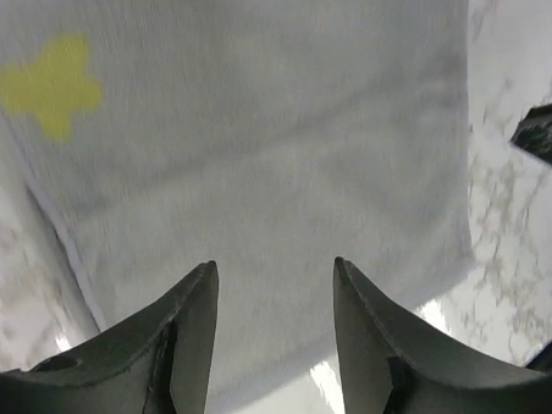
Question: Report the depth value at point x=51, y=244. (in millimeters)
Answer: Maybe 222 mm.

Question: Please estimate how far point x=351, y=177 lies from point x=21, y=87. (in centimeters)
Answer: About 17.9 cm.

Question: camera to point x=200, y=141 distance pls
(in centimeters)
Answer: About 24.3 cm from the camera.

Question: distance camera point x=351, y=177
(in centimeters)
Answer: Depth: 28.9 cm.

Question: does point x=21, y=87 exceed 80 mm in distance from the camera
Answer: Yes

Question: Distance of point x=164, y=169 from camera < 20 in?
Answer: Yes

